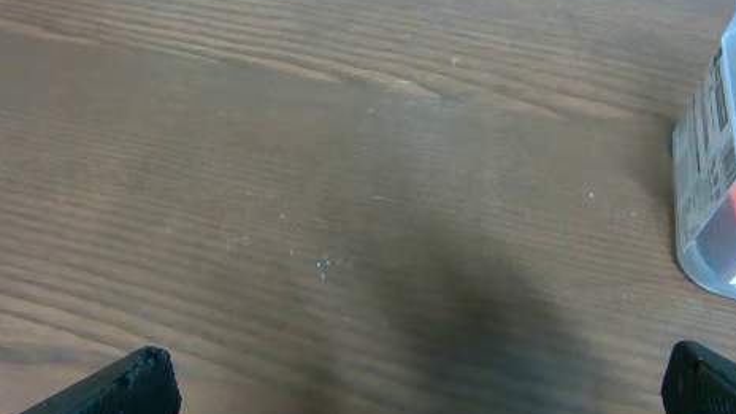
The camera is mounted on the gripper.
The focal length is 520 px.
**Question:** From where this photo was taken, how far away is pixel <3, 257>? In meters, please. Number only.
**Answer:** 0.246

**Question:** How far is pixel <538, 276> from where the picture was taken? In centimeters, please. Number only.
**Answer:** 23.3

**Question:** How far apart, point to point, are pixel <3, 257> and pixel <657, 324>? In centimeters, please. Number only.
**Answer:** 29.5

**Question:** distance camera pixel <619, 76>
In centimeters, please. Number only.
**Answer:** 31.2

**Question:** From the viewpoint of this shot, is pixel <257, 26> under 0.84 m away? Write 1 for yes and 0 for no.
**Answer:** 1

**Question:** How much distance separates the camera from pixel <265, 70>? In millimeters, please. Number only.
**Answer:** 321

